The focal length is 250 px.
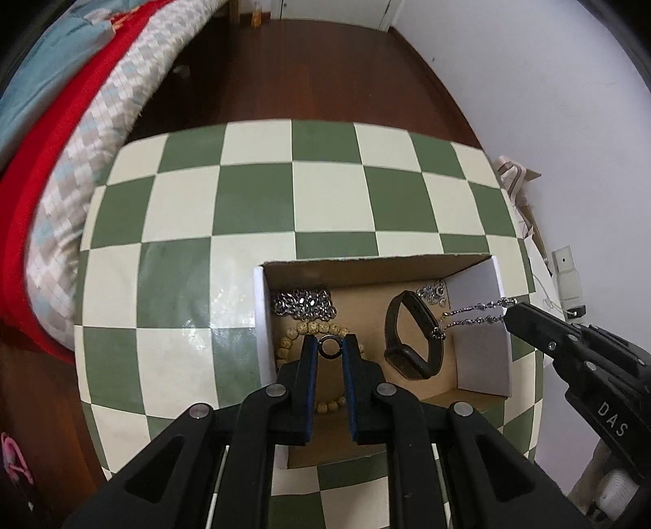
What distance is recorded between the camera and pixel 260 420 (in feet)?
0.210

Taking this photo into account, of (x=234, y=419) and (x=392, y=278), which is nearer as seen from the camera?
(x=234, y=419)

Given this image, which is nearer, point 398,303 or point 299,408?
point 299,408

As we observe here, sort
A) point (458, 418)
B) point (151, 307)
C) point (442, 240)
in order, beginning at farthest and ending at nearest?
point (442, 240), point (151, 307), point (458, 418)

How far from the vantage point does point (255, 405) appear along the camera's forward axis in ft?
0.232

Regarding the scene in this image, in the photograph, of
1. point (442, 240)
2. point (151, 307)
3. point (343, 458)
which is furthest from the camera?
point (442, 240)

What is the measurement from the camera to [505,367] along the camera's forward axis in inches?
5.81

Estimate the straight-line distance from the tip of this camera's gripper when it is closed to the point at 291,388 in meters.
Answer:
0.050

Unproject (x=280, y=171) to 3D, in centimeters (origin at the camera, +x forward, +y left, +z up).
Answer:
(22.7, 4.6, 10.2)

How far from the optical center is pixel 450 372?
20.9 cm

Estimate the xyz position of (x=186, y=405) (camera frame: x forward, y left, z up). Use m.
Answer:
(0.161, 0.116, -0.107)

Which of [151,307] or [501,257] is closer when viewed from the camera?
[151,307]

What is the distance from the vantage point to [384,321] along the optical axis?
209mm

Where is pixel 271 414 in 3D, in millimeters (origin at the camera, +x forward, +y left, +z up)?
(70, 18, -44)

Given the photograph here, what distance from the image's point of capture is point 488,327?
0.560 feet

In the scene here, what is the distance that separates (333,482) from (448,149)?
0.414 metres

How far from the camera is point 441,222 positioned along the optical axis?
0.814 ft

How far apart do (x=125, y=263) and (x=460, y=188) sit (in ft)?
1.251

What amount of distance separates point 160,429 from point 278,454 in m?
0.132

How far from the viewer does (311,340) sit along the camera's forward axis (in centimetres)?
11.6

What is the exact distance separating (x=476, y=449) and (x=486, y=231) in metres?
0.283

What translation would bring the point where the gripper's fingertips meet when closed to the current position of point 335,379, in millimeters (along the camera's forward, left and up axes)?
(59, -7, -49)

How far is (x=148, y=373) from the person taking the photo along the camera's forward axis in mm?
160

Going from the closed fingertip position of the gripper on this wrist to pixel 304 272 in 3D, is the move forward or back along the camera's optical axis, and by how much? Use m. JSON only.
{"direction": "forward", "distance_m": 0.024}

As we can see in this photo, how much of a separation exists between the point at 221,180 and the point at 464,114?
49.69 inches

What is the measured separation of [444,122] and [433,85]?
341 millimetres

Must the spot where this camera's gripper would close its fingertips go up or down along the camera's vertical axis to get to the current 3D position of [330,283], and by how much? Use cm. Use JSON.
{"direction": "up", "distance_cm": 2.9}
